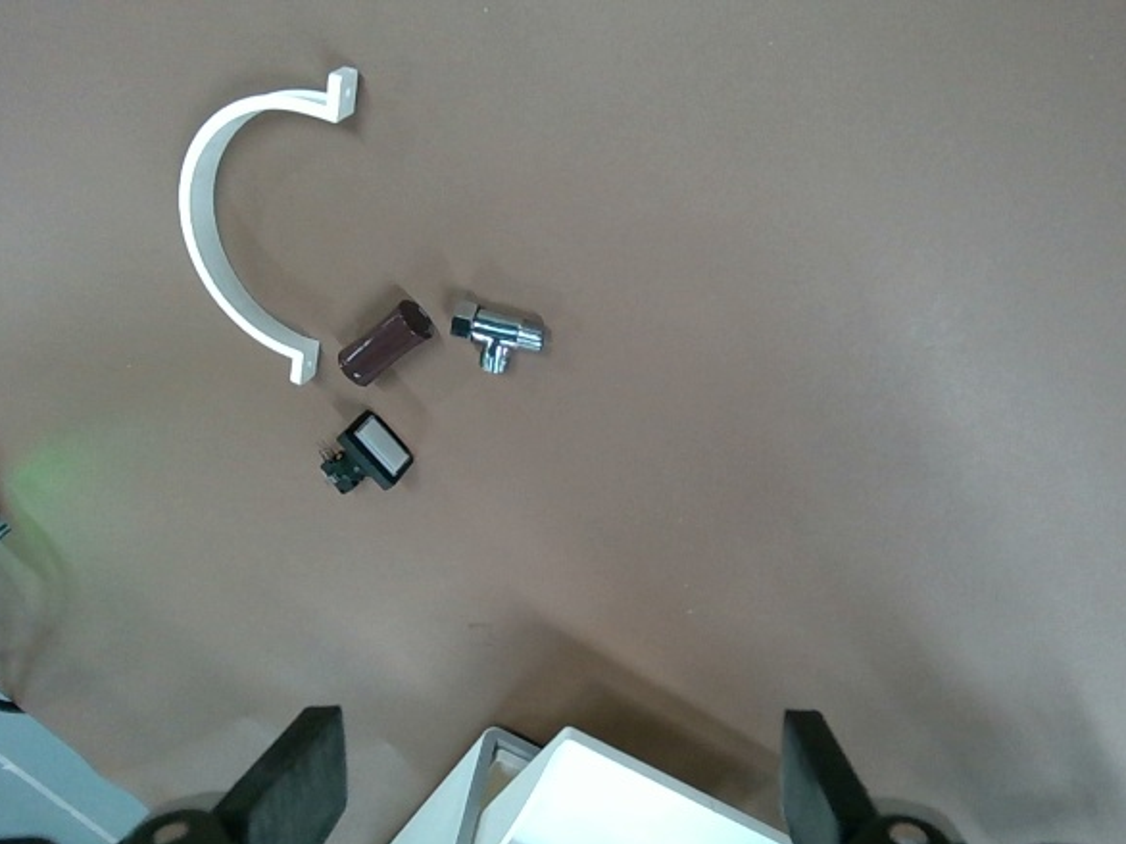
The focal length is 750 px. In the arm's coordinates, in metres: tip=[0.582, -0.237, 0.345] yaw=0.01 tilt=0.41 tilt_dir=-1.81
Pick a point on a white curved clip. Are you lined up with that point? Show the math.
White curved clip: pixel (200, 206)
Going straight down, the gripper lands at: (649, 310)
Gap right in the picture ≈ -0.279 m
Gap up in the picture ≈ 0.065 m
Picture right, in the arm's axes = (cos(yaw), sin(yaw)) = (cos(0.01), sin(0.01)) = (1.000, 0.010)
Picture up, in the arm's axes = (-sin(yaw), cos(yaw)) = (-0.010, 1.000)
Move = gap right · picture right + gap up · picture up = -0.279 · (1.000, 0.010) + 0.065 · (-0.010, 1.000) = (-0.280, 0.062) m
Goal = tip + move = (0.582, -0.237) + (-0.280, 0.062) = (0.302, -0.175) m
Length of the move = √((-0.280)² + 0.062²) = 0.287 m
Lined up (within 0.02 m)? 0.287 ≥ 0.02, so no
